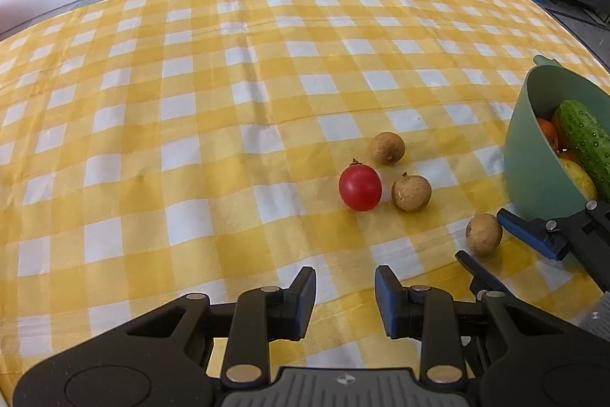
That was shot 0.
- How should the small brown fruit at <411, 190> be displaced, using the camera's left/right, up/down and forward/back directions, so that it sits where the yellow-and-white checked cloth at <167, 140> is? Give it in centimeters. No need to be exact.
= 18 left, 4 up, 1 forward
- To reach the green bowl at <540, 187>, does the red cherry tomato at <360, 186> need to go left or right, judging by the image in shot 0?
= right
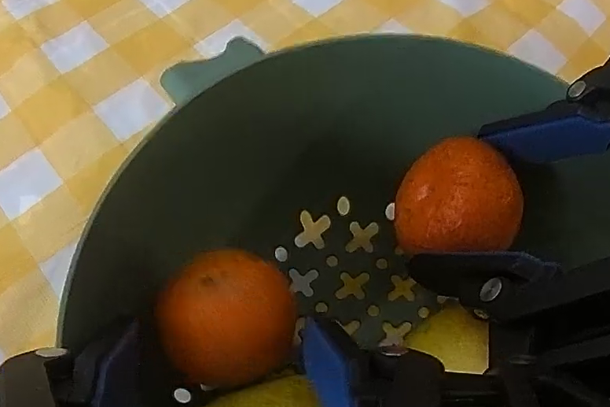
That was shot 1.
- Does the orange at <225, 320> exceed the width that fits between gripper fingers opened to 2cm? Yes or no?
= yes
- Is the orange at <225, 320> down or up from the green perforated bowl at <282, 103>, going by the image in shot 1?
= down
